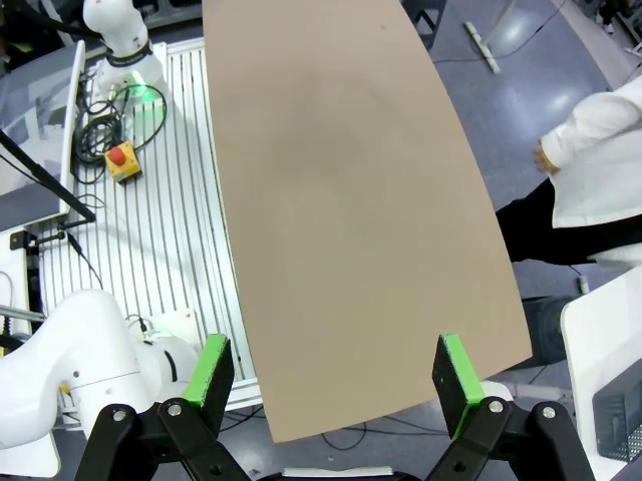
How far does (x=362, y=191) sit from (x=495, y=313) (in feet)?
1.298

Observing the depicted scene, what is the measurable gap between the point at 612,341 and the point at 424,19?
2.074 meters

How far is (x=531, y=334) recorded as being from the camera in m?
1.272

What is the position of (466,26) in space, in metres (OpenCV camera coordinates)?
(1.057, -1.628, 2.168)

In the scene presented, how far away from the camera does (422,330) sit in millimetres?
700

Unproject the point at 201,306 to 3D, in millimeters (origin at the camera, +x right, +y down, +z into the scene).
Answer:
(-276, 131, 788)

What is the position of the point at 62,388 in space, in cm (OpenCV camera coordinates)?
(-62.1, 33.5, 66.2)

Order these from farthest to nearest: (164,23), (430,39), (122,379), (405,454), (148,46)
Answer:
(430,39) > (164,23) > (405,454) > (148,46) > (122,379)

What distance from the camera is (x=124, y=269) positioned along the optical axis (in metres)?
0.783

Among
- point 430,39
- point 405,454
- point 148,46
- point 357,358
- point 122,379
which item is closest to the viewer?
point 122,379

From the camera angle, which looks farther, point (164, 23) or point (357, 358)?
point (164, 23)

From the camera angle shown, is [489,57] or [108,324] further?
[489,57]

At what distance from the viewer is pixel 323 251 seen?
713 mm

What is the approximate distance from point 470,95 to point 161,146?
1.900m

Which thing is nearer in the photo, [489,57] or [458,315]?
[458,315]

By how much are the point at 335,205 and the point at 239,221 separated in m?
0.197

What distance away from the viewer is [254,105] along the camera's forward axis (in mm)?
775

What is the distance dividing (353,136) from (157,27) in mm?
1893

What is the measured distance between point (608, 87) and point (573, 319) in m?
3.099

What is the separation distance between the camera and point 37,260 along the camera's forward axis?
74.5 cm

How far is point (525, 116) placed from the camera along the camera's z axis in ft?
6.718

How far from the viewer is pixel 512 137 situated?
197.5 cm

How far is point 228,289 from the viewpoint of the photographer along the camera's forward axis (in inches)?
31.74
